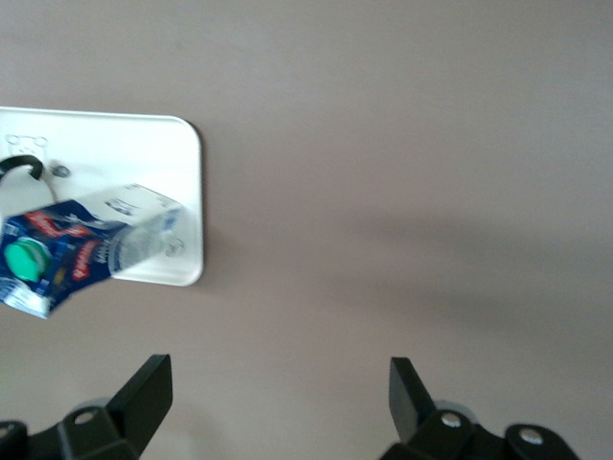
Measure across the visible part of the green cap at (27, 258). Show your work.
True size ≈ 3.3 cm
Edges: (27, 240), (27, 280)
Size in the image = 280 − 240 = 40 px
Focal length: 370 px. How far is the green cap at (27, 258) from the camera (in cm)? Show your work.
Distance = focal length × true size ÷ size in the image = 370 × 3.3 ÷ 40 = 30.5 cm
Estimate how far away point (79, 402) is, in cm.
59.8
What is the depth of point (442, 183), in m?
0.43
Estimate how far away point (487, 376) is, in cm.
48.1
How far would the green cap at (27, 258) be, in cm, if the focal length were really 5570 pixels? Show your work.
Distance = focal length × true size ÷ size in the image = 5570 × 3.3 ÷ 40 = 459.5 cm
